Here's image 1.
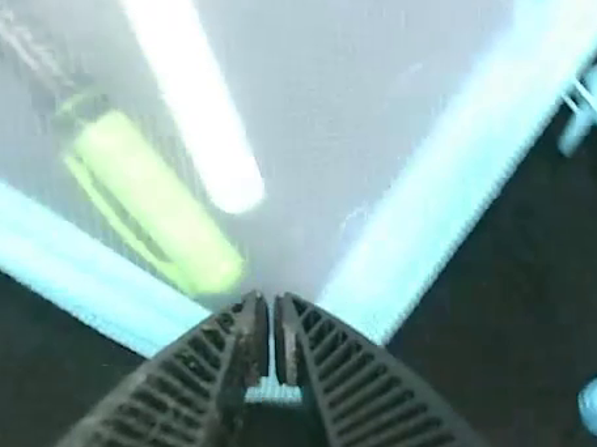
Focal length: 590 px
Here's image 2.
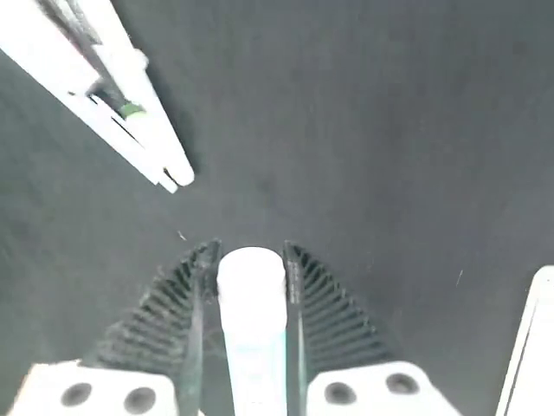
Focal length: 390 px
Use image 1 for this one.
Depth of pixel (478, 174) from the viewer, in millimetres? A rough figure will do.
About 161 mm from the camera.

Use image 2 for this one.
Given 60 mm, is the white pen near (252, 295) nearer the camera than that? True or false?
false

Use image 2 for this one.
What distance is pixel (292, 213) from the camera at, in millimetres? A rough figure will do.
240 mm or so.

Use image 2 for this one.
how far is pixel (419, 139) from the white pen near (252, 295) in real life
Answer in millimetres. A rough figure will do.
Looks like 163 mm.

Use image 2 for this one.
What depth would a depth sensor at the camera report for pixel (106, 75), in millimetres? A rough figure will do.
Somewhere near 207 mm.

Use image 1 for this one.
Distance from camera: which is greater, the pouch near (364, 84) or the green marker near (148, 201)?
The pouch is deeper.

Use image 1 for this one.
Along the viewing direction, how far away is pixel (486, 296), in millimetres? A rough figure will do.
Somewhere near 163 mm.

